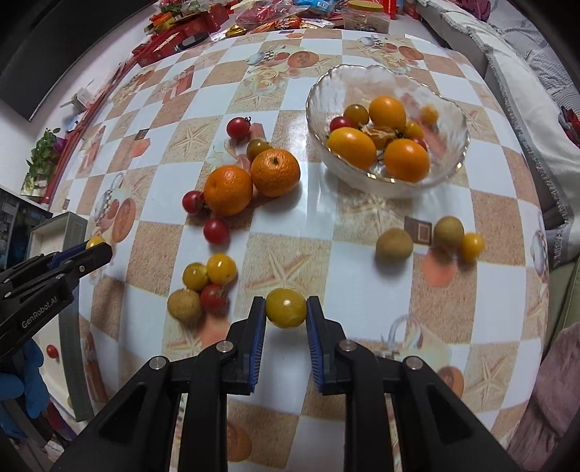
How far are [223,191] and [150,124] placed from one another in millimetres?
220

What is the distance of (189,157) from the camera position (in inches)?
7.97

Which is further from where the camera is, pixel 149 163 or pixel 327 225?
pixel 149 163

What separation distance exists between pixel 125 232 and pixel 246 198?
151mm

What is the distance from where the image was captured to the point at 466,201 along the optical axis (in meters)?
0.143

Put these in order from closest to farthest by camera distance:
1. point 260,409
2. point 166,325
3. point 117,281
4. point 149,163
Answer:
point 260,409
point 166,325
point 117,281
point 149,163

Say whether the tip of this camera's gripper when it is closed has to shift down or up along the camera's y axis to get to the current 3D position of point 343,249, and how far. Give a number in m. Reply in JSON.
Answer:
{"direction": "up", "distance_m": 0.035}

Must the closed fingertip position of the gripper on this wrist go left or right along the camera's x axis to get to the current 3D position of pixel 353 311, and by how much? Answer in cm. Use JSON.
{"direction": "right", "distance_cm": 4.6}

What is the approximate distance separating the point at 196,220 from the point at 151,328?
10.7 centimetres

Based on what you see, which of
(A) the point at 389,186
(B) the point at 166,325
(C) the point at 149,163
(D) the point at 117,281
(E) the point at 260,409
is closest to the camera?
(A) the point at 389,186

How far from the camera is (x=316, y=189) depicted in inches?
6.68

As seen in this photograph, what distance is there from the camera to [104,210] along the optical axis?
0.216 m

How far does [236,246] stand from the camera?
0.557 ft

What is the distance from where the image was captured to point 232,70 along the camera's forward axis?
0.772 ft

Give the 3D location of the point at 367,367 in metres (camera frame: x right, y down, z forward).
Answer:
(0.027, 0.038, 0.061)

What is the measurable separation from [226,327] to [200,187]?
125 mm

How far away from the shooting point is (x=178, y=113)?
229 millimetres

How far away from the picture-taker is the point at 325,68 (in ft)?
0.680

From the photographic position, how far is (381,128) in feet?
0.469

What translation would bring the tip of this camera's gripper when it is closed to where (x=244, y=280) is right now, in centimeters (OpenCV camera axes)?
(-3.1, -1.2, 3.3)

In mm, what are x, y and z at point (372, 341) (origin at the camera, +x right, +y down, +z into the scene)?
(60, 64, 136)

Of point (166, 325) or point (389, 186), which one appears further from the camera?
point (166, 325)

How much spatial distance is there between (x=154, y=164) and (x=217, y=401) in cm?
25.0

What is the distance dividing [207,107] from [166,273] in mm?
197

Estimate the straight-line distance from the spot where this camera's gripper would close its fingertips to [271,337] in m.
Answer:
0.035

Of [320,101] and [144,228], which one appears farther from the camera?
[144,228]

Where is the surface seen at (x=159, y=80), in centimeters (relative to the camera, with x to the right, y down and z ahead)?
(-23.7, -31.6, 28.1)
